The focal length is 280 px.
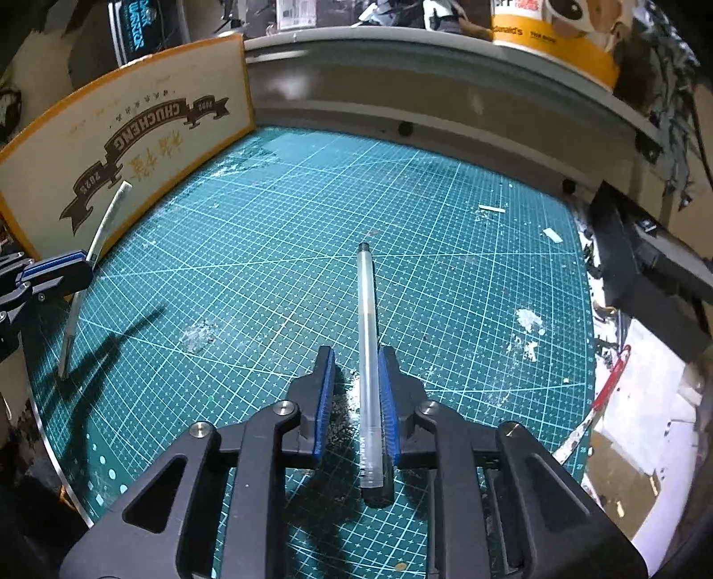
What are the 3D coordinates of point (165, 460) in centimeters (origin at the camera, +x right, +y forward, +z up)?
(-5.1, 5.0, -4.7)

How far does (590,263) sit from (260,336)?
0.267m

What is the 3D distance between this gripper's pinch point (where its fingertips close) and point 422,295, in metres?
0.057

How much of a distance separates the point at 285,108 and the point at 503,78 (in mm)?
329

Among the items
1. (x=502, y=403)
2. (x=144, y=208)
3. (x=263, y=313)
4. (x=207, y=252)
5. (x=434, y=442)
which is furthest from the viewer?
(x=144, y=208)

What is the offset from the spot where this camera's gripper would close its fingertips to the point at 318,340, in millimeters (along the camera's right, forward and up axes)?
(-19, 11, 9)

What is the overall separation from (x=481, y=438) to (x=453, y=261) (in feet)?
0.416

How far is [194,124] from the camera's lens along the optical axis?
23.7cm

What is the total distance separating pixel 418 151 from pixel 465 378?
0.257m

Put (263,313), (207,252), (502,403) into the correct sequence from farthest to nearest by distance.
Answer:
(207,252) → (263,313) → (502,403)

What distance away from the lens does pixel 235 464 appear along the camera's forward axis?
2.57 inches

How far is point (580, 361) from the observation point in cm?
12.4

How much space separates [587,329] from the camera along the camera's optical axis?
5.41 inches

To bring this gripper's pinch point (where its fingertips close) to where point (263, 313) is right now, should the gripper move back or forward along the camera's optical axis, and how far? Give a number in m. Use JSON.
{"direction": "forward", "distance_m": 0.021}

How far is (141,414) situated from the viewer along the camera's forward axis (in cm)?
10.6

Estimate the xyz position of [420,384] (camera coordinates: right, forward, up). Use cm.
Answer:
(2.5, 9.6, -3.6)

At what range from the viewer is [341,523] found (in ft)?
0.274

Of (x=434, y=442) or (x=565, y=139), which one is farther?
(x=565, y=139)

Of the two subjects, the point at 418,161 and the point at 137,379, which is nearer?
the point at 137,379

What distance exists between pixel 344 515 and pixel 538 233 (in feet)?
0.802

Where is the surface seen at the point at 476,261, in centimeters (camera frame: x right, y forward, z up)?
(8.3, 17.5, 1.8)

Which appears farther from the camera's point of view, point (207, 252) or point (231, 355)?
point (207, 252)

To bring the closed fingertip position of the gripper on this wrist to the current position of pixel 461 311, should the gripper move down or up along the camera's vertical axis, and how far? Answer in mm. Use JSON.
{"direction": "up", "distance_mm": 22}

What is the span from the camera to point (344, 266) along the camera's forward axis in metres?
0.172

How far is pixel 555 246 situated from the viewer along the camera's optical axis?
188 mm

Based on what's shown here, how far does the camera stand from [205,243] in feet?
0.618

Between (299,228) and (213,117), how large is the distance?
22.4 cm
